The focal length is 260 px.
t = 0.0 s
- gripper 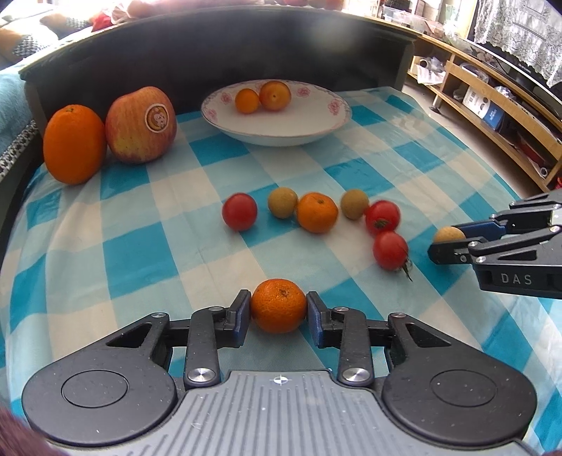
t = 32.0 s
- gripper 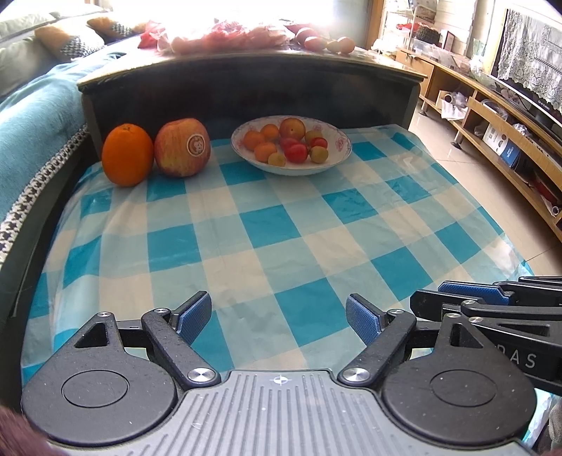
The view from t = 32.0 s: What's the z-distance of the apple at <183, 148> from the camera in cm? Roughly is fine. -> About 30 centimeters
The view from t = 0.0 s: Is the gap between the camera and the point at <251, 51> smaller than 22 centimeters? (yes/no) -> No
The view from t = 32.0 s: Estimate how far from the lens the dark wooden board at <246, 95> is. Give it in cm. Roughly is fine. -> About 39 centimeters
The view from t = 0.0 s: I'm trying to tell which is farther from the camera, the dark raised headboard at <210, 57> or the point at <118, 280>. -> The dark raised headboard at <210, 57>
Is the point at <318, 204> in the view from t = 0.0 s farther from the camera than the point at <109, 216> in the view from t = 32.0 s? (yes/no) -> No
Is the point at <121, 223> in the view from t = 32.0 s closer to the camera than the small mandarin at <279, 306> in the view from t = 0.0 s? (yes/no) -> No
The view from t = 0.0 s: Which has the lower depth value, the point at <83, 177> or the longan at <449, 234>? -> The longan at <449, 234>
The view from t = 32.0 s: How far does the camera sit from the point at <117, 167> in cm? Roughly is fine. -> About 28 centimeters
